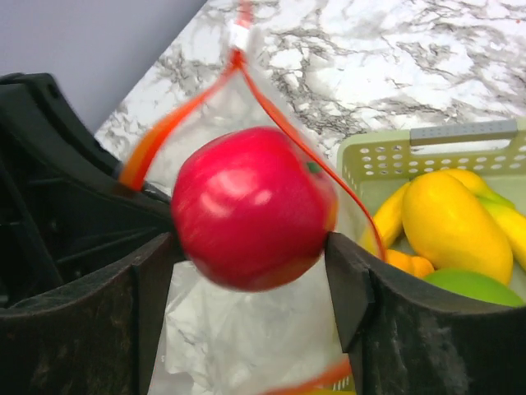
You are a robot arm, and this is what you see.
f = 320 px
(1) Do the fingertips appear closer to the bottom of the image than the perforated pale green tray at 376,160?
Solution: yes
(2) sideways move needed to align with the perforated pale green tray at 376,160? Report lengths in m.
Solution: right: 0.124 m
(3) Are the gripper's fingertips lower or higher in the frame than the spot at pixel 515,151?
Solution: lower
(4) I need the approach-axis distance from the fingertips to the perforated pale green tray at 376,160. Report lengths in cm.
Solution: roughly 15.6 cm
